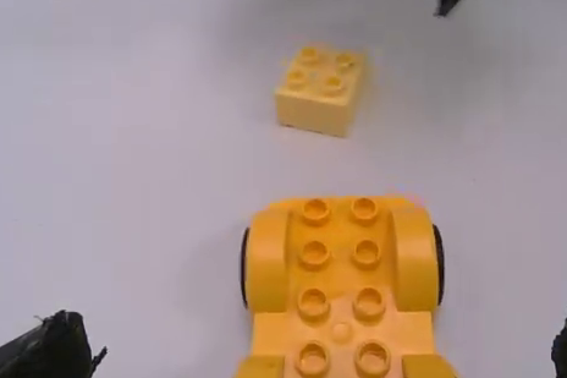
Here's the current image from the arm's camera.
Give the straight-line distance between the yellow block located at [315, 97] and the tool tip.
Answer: 4.8 inches
